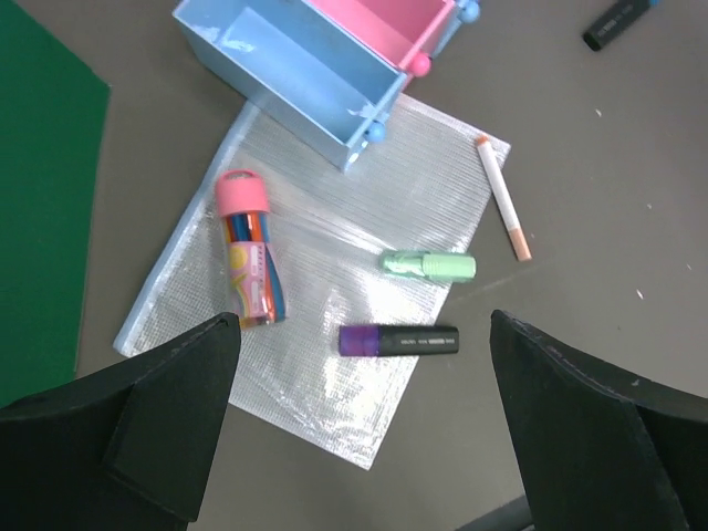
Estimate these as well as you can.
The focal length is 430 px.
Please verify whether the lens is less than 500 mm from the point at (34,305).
yes
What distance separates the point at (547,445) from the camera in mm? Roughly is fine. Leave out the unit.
101
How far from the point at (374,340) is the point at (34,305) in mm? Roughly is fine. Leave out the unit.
257
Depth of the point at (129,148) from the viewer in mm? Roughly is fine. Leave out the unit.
381
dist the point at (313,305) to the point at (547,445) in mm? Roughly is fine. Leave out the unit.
296
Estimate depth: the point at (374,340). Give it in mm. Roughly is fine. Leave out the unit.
370
